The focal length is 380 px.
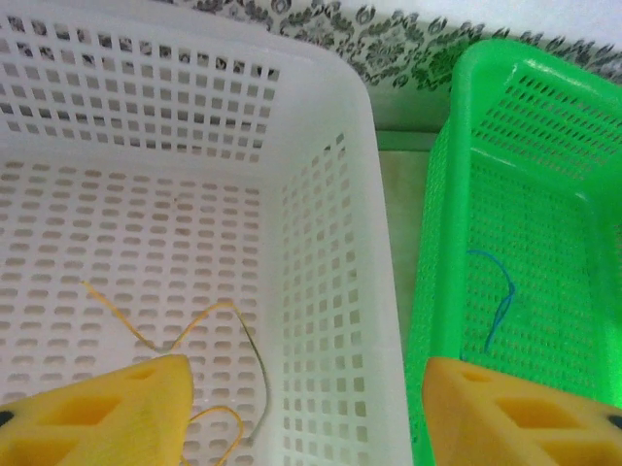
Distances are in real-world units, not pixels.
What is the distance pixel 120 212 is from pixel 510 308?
315mm

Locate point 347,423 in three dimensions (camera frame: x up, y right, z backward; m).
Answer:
(-0.087, 0.020, -0.175)

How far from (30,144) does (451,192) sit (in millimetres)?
272

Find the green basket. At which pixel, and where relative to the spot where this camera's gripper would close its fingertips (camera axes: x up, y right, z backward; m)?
[442,271], offset (0.015, 0.074, -0.114)

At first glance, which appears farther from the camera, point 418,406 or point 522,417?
point 418,406

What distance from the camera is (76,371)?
0.216 metres

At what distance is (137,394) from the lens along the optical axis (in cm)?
7.1

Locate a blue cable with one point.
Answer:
(512, 289)

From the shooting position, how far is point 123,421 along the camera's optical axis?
0.205 feet

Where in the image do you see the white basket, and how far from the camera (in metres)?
[330,291], 0.204 metres

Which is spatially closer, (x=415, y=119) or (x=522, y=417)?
(x=522, y=417)

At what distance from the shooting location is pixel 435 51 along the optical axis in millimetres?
305

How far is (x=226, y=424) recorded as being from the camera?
0.228 m

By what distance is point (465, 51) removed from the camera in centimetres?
28.1

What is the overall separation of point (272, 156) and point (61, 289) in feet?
0.520

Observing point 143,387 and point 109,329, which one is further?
point 109,329

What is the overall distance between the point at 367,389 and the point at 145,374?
0.375 feet

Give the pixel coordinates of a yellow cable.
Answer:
(220,305)

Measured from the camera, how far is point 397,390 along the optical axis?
164 mm

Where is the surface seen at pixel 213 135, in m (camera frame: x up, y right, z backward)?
(0.070, -0.063, -0.264)

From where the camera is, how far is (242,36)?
0.214 metres
